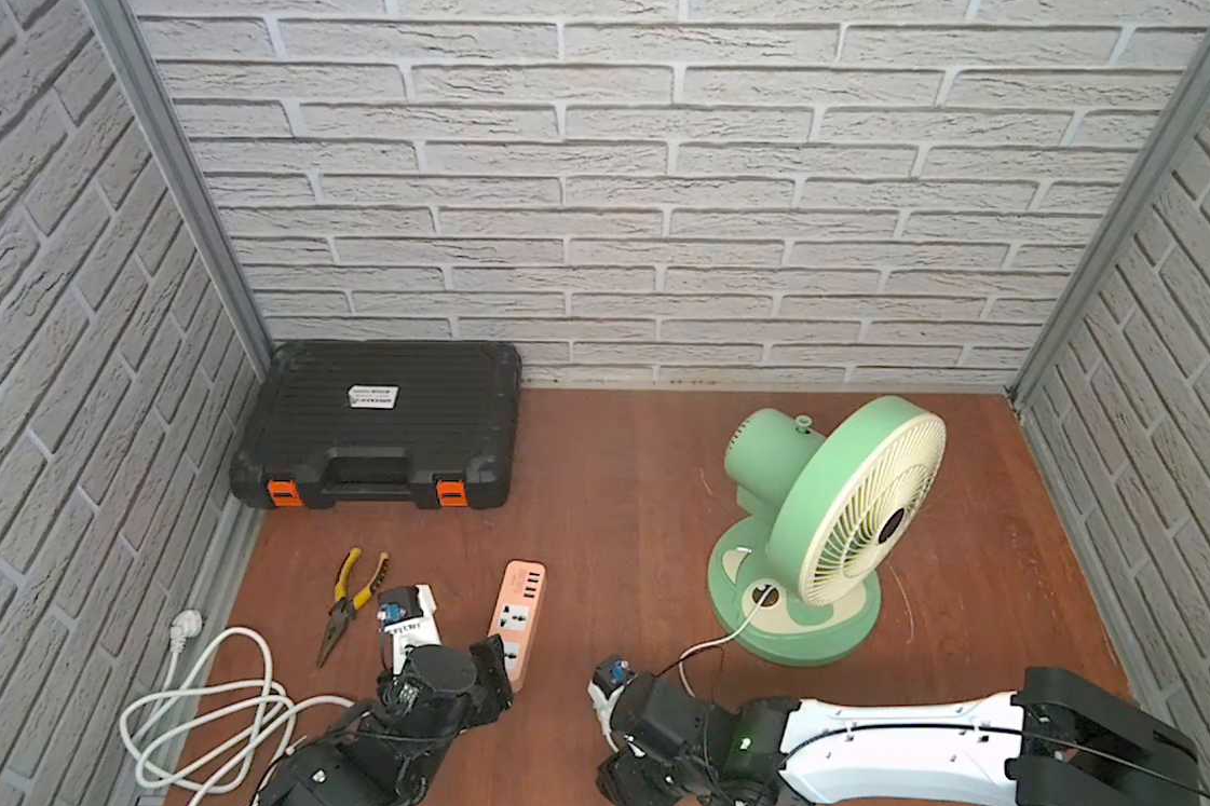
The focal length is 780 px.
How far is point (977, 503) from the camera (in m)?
1.10
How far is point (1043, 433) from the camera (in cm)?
123.5
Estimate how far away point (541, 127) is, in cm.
94.2
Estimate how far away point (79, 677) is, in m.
0.81
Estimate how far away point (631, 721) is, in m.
0.65
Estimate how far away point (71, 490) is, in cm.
79.2
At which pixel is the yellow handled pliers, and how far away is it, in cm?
(337, 622), 96.2 cm
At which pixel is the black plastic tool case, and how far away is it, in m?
(348, 419), 1.095 m
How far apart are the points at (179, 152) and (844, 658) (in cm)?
100.8
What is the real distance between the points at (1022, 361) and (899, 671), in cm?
57.3
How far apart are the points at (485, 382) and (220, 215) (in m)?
0.41
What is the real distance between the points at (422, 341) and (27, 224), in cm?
54.3
